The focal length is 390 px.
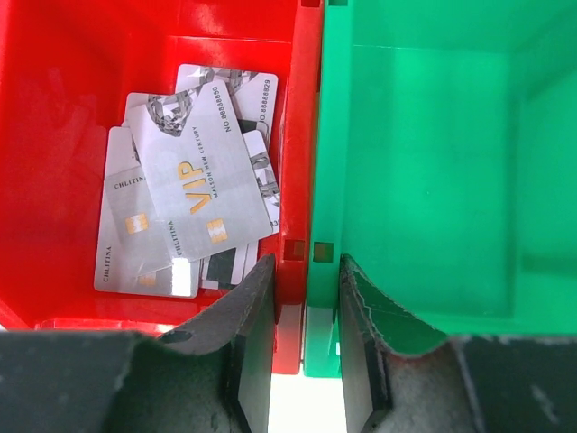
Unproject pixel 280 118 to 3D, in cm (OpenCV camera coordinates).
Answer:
(-0.4, -5.3, 21.1)

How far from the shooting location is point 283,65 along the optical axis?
8.47 inches

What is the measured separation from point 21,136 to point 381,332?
6.36 inches

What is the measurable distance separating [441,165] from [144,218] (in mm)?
161

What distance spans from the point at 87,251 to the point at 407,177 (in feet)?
0.56

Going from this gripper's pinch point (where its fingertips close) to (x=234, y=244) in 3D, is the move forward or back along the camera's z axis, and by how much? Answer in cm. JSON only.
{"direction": "forward", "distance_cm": 5.3}

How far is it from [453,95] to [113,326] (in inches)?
8.17

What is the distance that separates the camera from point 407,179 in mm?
208

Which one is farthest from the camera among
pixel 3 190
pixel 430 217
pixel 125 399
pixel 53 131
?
pixel 430 217

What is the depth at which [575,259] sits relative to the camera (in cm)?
16.1

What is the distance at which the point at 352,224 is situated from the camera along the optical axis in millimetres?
207

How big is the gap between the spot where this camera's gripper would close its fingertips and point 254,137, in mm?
86

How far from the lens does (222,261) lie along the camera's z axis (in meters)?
0.20

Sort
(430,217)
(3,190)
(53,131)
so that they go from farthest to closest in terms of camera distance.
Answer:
(430,217) > (53,131) > (3,190)

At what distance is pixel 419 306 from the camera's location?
0.20 metres

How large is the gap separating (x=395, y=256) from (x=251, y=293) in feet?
0.40

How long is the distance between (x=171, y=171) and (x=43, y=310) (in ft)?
0.28

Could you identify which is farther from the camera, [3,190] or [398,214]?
[398,214]

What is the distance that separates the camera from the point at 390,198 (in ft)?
0.68

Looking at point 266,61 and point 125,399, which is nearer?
point 125,399

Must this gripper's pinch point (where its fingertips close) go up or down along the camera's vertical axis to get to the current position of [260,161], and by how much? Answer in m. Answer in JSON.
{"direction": "up", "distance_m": 0.046}

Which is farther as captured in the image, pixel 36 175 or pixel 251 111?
pixel 251 111

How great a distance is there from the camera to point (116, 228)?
0.21 meters

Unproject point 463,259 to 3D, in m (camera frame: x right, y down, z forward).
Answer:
(0.093, 0.023, 0.201)

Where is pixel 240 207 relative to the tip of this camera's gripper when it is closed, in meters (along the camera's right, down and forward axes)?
(-0.032, -0.022, 0.055)

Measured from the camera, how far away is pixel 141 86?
0.722 ft

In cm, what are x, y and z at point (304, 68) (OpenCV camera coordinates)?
(0.6, -5.4, 14.1)
